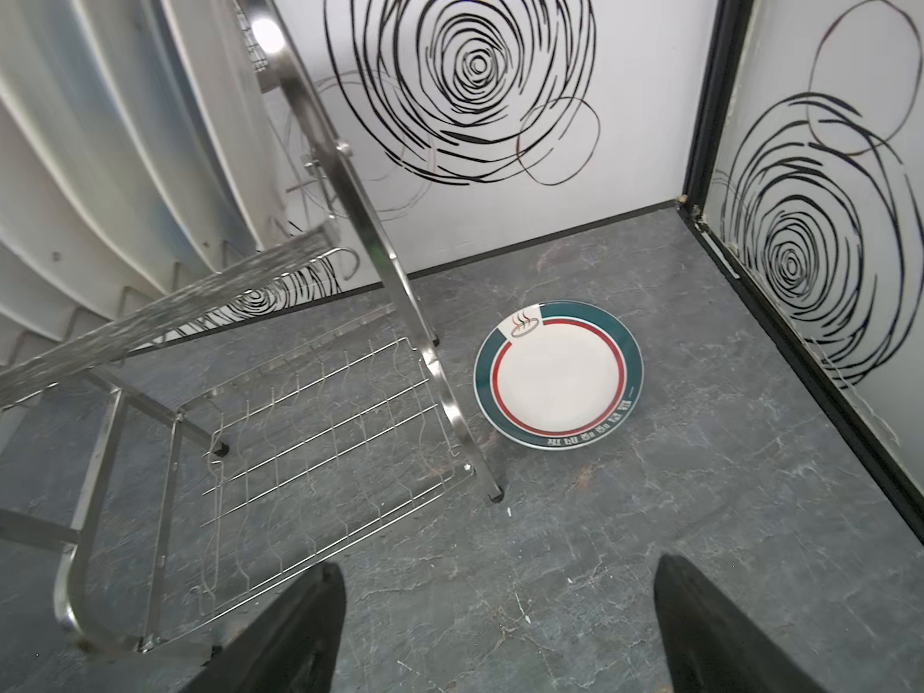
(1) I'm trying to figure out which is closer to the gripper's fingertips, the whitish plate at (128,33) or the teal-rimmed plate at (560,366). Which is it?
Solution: whitish plate
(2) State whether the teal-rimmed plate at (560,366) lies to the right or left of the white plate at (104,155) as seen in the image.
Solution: right
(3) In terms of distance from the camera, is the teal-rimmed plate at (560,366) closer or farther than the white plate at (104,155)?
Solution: farther
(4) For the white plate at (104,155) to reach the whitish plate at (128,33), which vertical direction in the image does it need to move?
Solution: up
